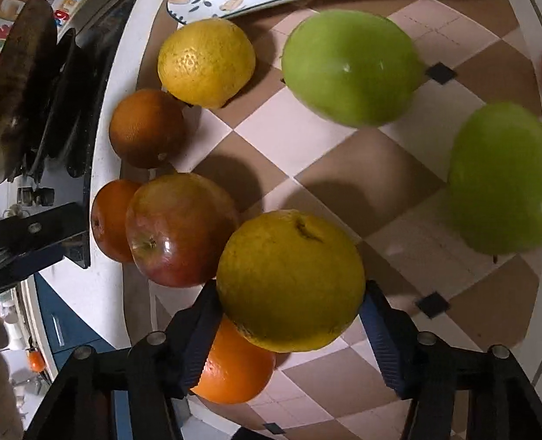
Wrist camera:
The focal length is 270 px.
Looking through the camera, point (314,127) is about 14.0 centimetres away.
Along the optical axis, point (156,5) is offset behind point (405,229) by 10.1 centimetres.
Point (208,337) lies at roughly 9.6 centimetres from the camera.
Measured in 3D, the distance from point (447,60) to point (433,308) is 13.2 centimetres.
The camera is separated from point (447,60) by 10.2 centimetres.
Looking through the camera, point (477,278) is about 10.2 centimetres away.
